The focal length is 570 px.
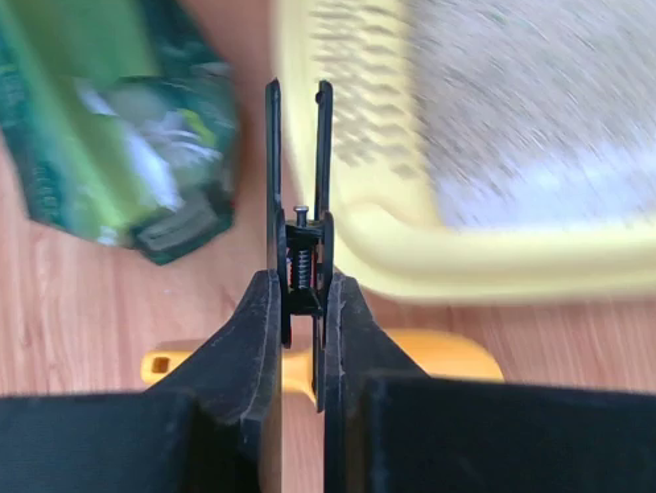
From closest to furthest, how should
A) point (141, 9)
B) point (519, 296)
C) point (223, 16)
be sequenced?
point (141, 9) → point (519, 296) → point (223, 16)

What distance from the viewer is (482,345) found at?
0.401 m

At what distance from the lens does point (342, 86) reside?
1.038 ft

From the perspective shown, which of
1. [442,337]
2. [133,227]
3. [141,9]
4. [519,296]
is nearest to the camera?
[133,227]

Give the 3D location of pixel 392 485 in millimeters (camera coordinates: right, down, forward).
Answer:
(4, 13, 32)

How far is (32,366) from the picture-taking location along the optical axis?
0.392 metres

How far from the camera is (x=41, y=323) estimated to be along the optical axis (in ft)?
1.290

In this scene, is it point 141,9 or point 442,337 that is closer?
point 141,9

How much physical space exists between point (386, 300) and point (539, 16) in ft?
0.770

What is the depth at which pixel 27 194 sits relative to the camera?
296 millimetres

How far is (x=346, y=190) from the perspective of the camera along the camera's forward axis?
0.310m

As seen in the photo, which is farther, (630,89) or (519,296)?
(630,89)

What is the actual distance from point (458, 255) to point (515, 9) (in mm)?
219

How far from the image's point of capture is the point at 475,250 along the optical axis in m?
0.299

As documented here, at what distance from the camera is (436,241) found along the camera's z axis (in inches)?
11.86

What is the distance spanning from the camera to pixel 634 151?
411 mm

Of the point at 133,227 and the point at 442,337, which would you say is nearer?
the point at 133,227

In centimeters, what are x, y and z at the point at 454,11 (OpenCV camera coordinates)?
(9.2, -17.2, 40.9)

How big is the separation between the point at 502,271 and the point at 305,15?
17.9 centimetres

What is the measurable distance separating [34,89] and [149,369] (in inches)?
7.74

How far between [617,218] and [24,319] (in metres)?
0.426

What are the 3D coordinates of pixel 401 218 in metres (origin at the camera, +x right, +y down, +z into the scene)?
(0.039, -0.015, 0.307)

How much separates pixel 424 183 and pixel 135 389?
0.243m
